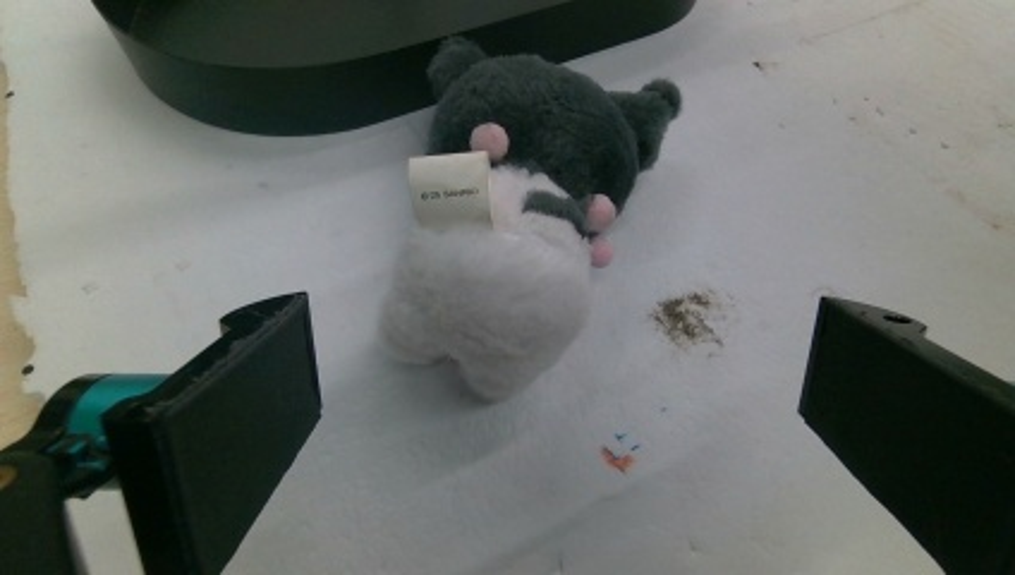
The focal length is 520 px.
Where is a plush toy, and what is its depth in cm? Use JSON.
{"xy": [487, 305], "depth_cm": 11.0}
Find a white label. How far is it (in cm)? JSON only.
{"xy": [448, 178], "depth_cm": 11.0}
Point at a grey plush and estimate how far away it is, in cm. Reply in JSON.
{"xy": [587, 130], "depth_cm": 14.1}
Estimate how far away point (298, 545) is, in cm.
12.5
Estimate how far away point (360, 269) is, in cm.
16.9
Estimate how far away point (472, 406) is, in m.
0.147
